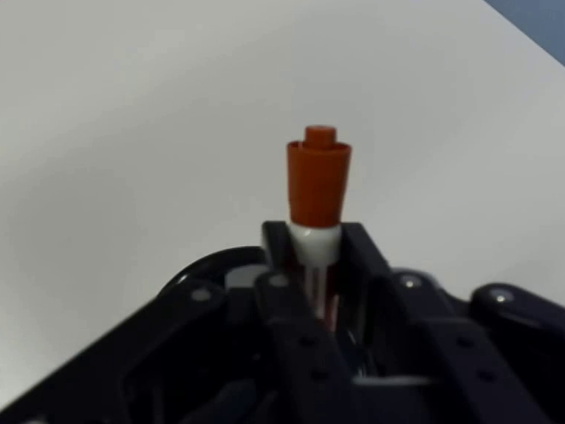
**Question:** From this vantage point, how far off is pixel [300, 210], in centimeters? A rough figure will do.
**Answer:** Depth: 16 cm.

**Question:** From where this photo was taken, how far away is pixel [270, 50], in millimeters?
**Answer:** Its depth is about 405 mm.

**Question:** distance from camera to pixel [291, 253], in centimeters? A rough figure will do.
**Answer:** It's about 15 cm away.

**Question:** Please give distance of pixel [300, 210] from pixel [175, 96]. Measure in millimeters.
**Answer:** The distance is about 243 mm.

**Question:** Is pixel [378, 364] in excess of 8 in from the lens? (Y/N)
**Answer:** N

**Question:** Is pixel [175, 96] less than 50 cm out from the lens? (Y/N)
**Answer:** Y

